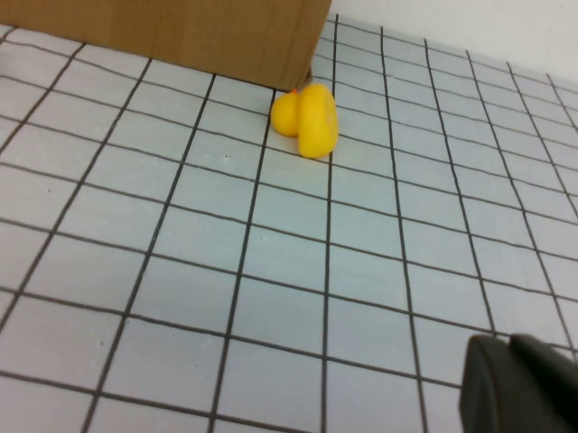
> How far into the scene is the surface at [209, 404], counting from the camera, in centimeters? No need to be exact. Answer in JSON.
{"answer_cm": 24}
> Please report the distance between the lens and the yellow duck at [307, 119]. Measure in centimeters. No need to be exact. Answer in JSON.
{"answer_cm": 36}
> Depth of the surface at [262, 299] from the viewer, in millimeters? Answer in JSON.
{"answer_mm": 283}
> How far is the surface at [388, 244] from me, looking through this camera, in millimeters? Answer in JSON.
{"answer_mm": 339}
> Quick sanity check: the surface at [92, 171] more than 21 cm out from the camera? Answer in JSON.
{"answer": true}
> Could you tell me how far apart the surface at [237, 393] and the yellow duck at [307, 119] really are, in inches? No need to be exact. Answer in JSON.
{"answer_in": 8}
